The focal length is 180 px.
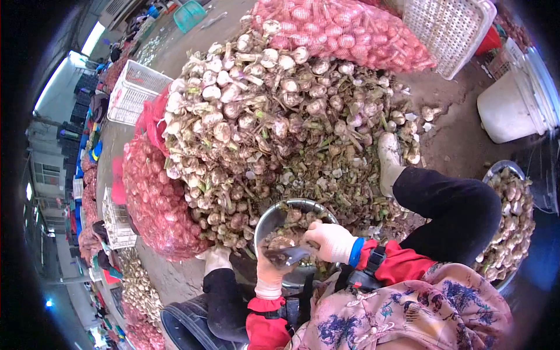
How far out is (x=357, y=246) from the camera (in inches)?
13.13

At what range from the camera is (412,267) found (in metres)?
0.26

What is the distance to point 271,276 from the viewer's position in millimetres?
341

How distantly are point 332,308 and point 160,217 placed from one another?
0.69 meters

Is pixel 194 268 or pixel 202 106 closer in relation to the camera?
pixel 202 106

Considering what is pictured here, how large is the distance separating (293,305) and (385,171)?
1.644 feet

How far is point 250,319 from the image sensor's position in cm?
30.9

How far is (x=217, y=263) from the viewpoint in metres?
0.66

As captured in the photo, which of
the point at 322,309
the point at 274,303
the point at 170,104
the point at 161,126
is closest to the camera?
the point at 322,309

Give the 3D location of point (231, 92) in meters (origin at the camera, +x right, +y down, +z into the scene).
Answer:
(-0.191, -0.255, 0.458)

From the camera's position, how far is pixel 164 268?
0.99 metres

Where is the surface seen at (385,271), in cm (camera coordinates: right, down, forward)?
(16.9, 17.3, 28.1)

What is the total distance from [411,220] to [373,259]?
44.8 centimetres

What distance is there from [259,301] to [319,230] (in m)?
0.21

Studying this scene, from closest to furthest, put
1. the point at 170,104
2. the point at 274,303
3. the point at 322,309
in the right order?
the point at 322,309
the point at 274,303
the point at 170,104

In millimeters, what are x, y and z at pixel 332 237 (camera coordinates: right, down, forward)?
(74, 119, 358)

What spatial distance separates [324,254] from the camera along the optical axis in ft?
1.16

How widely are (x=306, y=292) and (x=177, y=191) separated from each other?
67.1 centimetres

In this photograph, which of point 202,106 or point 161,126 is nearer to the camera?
point 202,106

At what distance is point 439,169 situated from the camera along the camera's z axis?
585 mm

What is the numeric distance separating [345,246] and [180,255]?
74.6 centimetres

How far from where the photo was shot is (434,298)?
15.1 centimetres
